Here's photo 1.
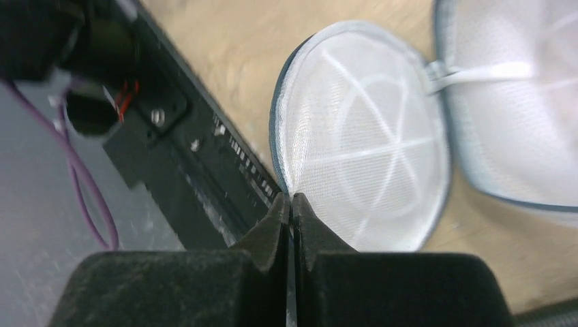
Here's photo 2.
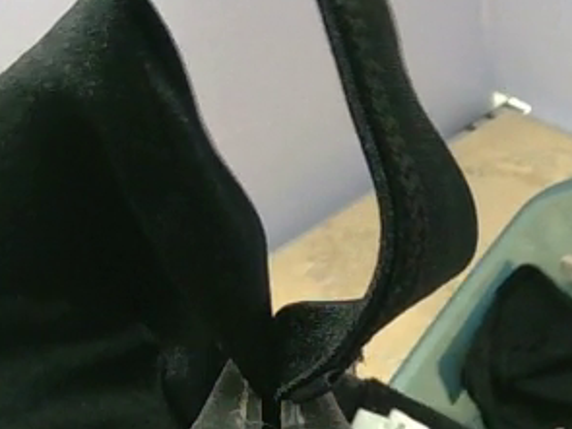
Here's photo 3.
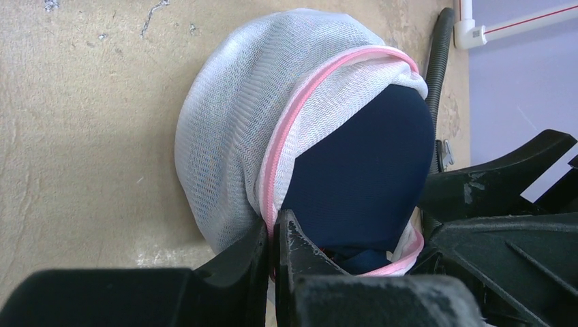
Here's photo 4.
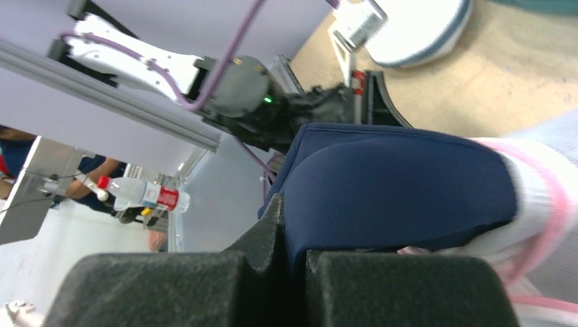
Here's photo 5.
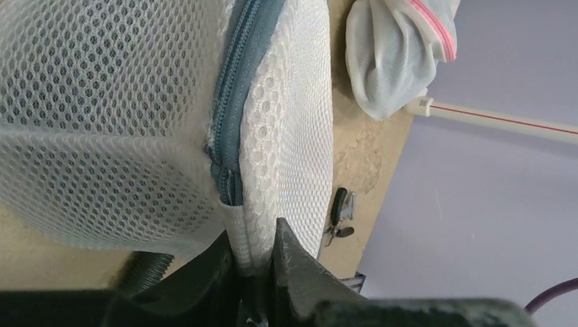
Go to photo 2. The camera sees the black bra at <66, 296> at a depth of 13.6 cm.
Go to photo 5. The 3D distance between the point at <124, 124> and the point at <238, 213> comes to 4.8 cm.
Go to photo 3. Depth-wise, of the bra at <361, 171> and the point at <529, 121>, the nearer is the bra at <361, 171>.
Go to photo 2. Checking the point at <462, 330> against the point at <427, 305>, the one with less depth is the point at <462, 330>.
